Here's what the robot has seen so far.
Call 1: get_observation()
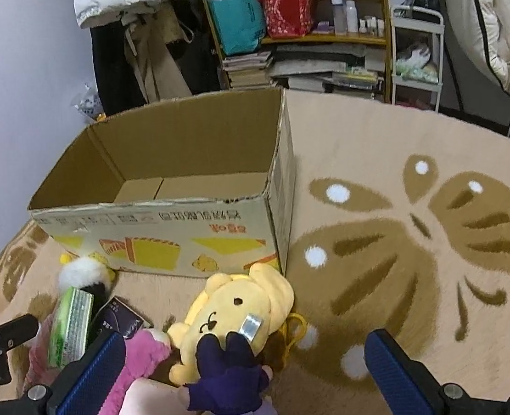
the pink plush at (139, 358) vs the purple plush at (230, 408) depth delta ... 3.7 cm.
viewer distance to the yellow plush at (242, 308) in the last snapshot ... 18.7 cm.
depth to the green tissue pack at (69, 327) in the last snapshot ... 18.6 cm.
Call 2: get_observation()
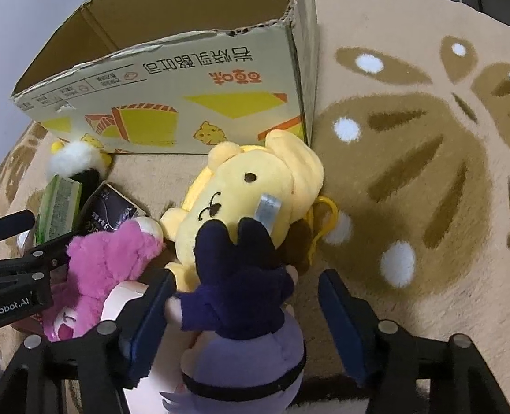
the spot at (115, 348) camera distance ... 6.5 cm.
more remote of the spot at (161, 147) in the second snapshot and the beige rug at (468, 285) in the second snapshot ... The spot at (161, 147) in the second snapshot.
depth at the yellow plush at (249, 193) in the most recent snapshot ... 13.8 cm.
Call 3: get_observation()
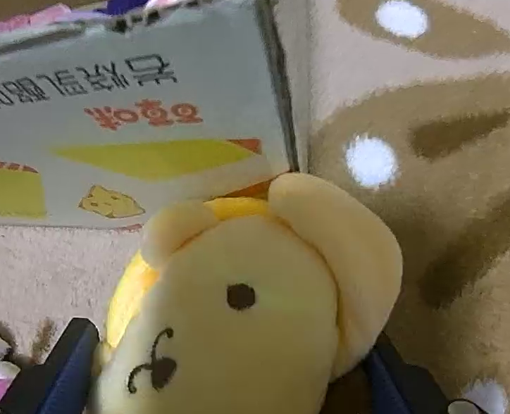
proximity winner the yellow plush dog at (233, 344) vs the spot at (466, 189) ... The yellow plush dog at (233, 344).
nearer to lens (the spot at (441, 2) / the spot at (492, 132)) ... The spot at (492, 132).
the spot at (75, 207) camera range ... 14.7 cm.
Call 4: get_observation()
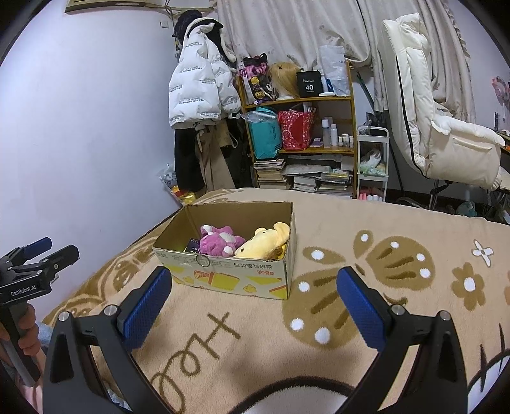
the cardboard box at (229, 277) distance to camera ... 30.9 cm.
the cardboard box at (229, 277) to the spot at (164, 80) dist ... 157.1 cm.
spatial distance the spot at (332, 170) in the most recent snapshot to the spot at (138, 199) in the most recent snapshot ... 133.3 cm.
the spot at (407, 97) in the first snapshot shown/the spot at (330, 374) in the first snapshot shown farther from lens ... The spot at (407, 97) in the first snapshot shown.
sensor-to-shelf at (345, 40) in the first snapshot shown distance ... 90.6 cm.
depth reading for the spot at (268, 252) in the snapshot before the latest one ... 9.6 cm.
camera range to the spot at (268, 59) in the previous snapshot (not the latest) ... 7.2 cm.
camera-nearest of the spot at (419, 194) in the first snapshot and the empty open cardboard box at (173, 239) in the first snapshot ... The empty open cardboard box at (173, 239) in the first snapshot.
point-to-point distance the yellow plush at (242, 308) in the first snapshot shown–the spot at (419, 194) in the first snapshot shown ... 23.4 cm.
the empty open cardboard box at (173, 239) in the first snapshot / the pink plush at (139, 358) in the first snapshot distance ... 9.2 cm.
